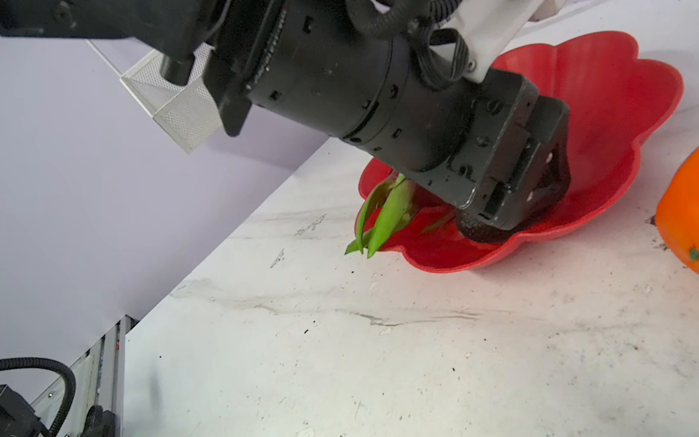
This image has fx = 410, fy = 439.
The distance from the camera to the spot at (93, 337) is 68.3 cm.
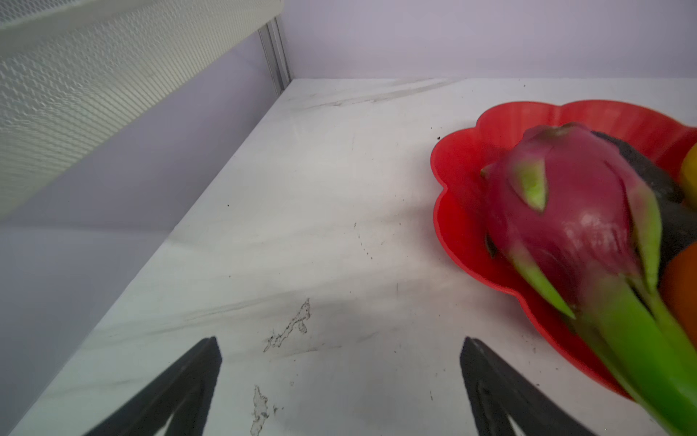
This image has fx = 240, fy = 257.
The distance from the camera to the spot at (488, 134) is 25.3 cm.
